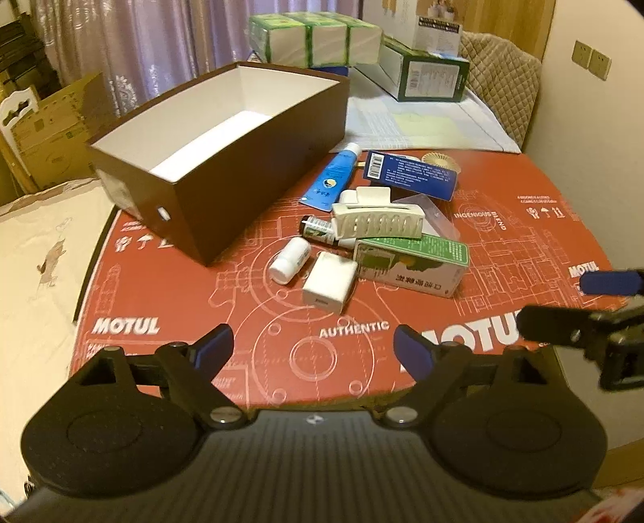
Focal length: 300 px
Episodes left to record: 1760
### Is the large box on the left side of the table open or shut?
It is open at the top.

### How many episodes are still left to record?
1760 episodes

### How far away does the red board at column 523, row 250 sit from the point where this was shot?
From the viewpoint of this photo, the red board at column 523, row 250 is 35 cm away.

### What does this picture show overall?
A robot gripper's view of a table with a red printed surface, holding a pile of small boxes, bottles and a tube beside an empty box.

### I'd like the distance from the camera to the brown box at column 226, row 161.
From the viewpoint of this photo, the brown box at column 226, row 161 is 28 cm away.

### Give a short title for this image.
Small items piled on a table

